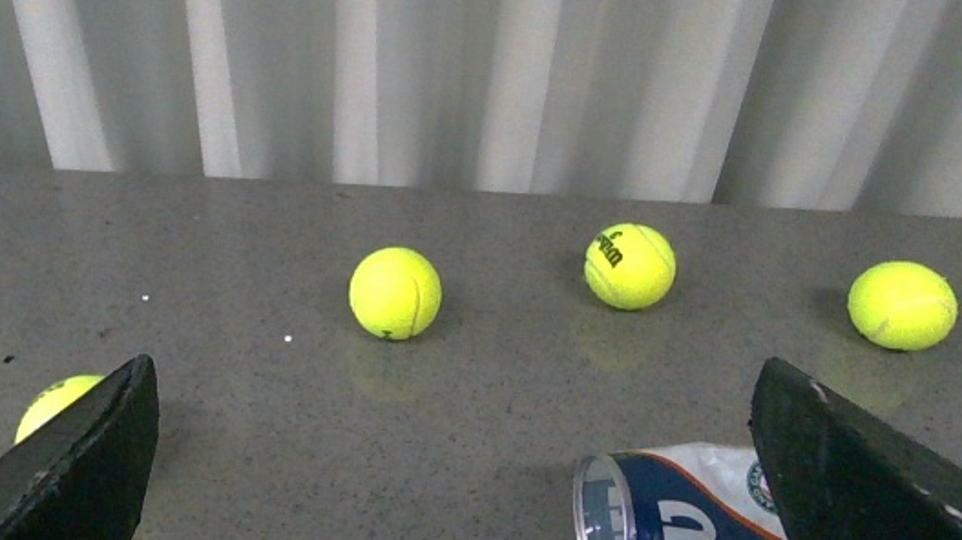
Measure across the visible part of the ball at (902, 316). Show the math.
Physical size ≈ 6.6 cm
Edges: (902, 261), (902, 349)
Apparent size = 349 - 261 = 88 px
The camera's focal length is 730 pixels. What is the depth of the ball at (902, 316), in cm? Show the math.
Depth = focal length · physical size / apparent size = 730 · 6.6 / 88 = 54.8 cm
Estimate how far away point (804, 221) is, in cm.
73.8
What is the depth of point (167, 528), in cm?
39.6
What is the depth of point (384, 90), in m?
0.693
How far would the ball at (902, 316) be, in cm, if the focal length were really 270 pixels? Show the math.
Depth = focal length · physical size / apparent size = 270 · 6.6 / 88 = 20.2 cm
